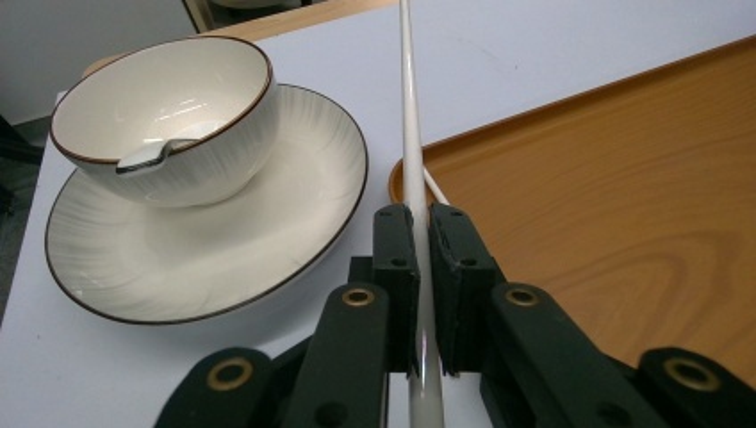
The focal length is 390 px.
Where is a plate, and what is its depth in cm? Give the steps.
Location: (154, 264)
Endpoints: (57, 281), (366, 152)
Apparent size = sqrt((366 - 57)^2 + (281 - 152)^2) = 335 px
Real size: about 16.8 cm
Depth = focal length * real size / apparent size = 390 * 16.8 / 335 = 19.6 cm
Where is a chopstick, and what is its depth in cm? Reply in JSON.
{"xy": [427, 398], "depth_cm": 7.7}
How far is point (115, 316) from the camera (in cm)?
17.0
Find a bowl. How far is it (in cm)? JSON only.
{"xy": [164, 129], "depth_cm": 24.3}
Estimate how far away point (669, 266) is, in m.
0.195
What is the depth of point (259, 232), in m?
0.224
